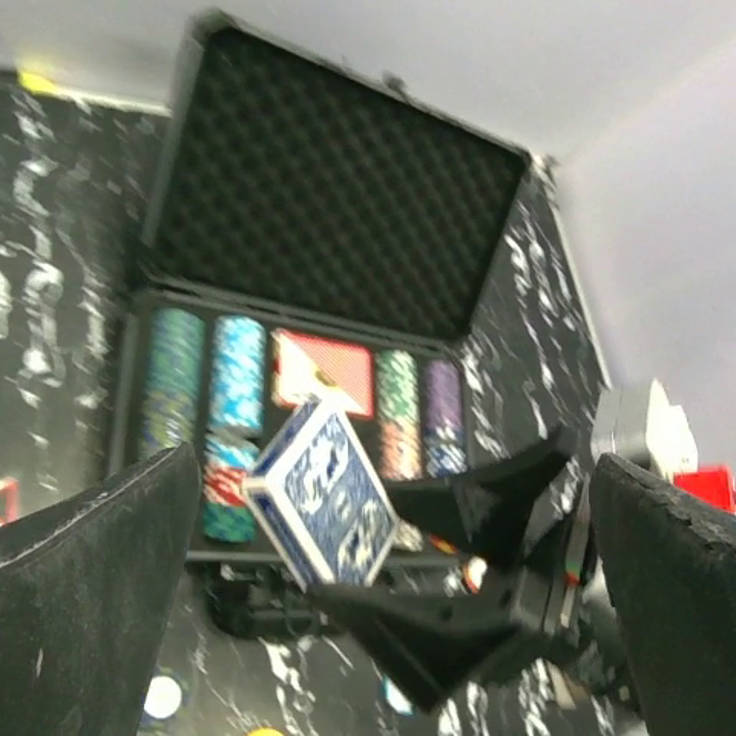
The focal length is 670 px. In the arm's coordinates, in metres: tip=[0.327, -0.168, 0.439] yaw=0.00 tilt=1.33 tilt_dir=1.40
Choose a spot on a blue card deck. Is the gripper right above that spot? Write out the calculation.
Blue card deck: pixel (313, 489)
Spot straight below the gripper: (63, 586)
Gap right in the image ≈ 0.059 m
Gap up in the image ≈ 0.028 m
Image right, in the arm's axes = (cos(yaw), sin(yaw)) = (cos(0.00), sin(0.00)) = (1.000, 0.000)
Image up, in the arm's axes = (-sin(yaw), cos(yaw)) = (0.000, 1.000)
Move = gap right × image right + gap up × image up = 0.059 × (1.000, 0.000) + 0.028 × (0.000, 1.000) = (0.059, 0.028) m
New position = tip + move = (0.327, -0.168) + (0.059, 0.028) = (0.386, -0.140) m
Length of the move = √(0.059² + 0.028²) = 0.065 m
Lined up (within 0.02 m)? 0.065 ≥ 0.02, so no
